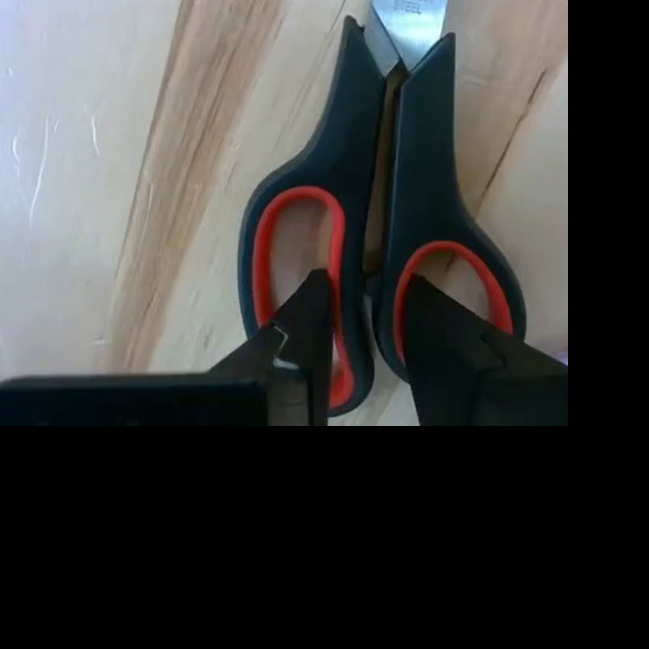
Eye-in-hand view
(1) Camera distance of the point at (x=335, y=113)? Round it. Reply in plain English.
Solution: From where the picture was taken, the point at (x=335, y=113) is about 0.09 meters away.
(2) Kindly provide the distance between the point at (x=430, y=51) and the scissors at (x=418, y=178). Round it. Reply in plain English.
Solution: The estimated distance from the scissors at (x=418, y=178) to the point at (x=430, y=51) is 0.03 meters.
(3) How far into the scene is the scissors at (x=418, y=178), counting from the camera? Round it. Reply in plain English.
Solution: As far as I can tell, the scissors at (x=418, y=178) are 0.09 meters from the camera.
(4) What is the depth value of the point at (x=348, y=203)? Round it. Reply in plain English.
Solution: Along the camera's viewing axis, the point at (x=348, y=203) is 0.09 meters out.
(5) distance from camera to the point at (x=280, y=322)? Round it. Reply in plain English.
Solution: Along the camera's viewing axis, the point at (x=280, y=322) is 0.08 meters out.
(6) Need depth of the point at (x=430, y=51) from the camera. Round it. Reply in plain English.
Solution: The camera is separated from the point at (x=430, y=51) by 0.08 meters.
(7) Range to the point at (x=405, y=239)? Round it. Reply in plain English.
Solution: The range from the camera to the point at (x=405, y=239) is 0.09 meters.
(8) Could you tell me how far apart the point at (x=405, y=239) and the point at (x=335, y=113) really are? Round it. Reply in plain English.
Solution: The point at (x=335, y=113) lies at a distance from the point at (x=405, y=239) of about 0.03 meters.
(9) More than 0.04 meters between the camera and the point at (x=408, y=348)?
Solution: Yes.
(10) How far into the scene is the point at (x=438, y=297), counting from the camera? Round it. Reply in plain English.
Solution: As far as I can tell, the point at (x=438, y=297) is 0.08 meters from the camera.
